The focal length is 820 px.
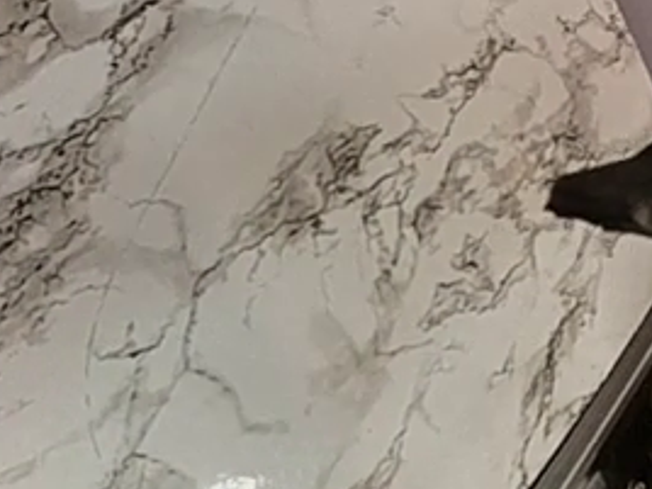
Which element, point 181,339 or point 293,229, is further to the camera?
point 293,229

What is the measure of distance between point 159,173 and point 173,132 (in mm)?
19

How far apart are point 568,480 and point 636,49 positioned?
341mm

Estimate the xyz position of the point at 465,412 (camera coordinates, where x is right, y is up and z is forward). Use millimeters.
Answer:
(71, -86, 412)

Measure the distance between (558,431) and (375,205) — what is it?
0.180 m

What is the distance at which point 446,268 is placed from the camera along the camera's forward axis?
0.420m

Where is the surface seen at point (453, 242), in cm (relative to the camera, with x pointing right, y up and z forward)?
(6.7, 0.1, 42.7)

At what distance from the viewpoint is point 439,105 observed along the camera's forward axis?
43.7 cm

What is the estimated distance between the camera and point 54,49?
0.998 ft

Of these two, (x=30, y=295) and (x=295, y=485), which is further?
(x=295, y=485)

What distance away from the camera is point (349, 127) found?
0.393m

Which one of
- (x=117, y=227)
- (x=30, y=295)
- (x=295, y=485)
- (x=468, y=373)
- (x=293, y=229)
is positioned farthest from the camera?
(x=468, y=373)

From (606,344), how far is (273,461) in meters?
0.262

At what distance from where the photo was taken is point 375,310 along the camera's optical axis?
0.386 metres

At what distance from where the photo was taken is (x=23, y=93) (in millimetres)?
294

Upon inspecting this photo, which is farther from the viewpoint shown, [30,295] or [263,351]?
[263,351]

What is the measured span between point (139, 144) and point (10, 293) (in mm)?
80

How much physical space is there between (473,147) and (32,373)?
0.271 meters

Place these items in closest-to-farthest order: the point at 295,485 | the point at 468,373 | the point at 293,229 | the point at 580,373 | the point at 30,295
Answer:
1. the point at 30,295
2. the point at 295,485
3. the point at 293,229
4. the point at 468,373
5. the point at 580,373

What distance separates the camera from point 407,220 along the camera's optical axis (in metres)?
0.408

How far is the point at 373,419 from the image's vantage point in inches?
14.71

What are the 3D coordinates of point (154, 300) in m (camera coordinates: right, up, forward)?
(-0.067, -0.022, 0.316)

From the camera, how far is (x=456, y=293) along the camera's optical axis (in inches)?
16.61
